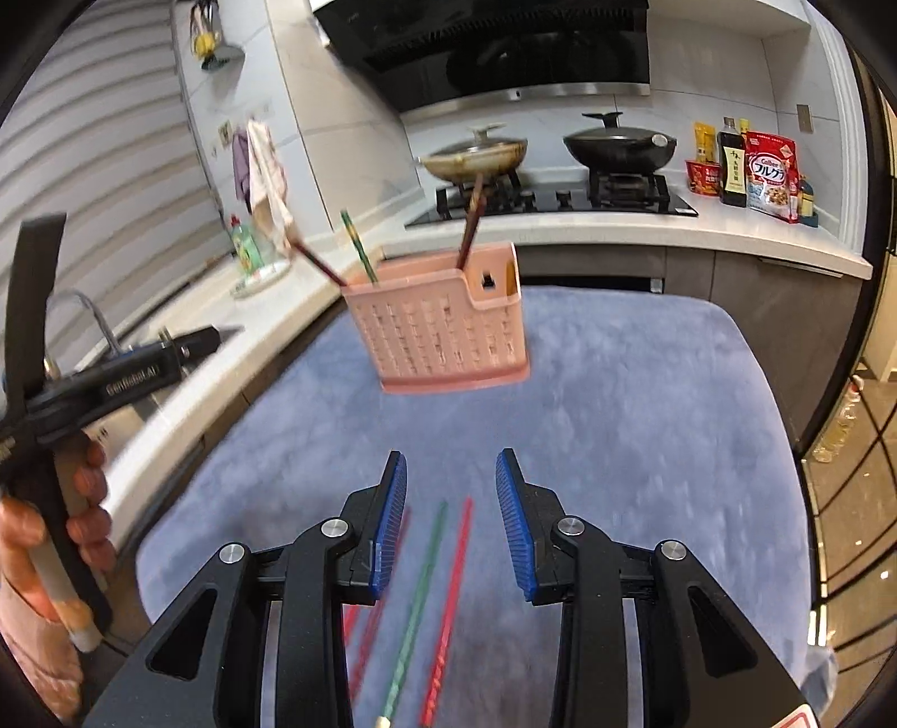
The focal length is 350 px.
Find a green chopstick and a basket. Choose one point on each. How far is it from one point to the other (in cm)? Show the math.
Green chopstick: pixel (421, 589), depth ≈ 23.8 cm
Basket: pixel (437, 327), depth ≈ 36.4 cm
Difference in the image plane ≈ 22.1 cm
Depth difference = 36.4 - 23.8 = 12.6 cm
Distance = √(difference in the image plane² + depth difference²) = √(22.1² + 12.6²) = 25.4 cm
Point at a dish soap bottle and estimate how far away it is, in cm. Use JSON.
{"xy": [247, 251], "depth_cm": 94.3}
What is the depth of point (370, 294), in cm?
34.9
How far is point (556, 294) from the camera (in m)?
0.54
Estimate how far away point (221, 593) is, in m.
0.05
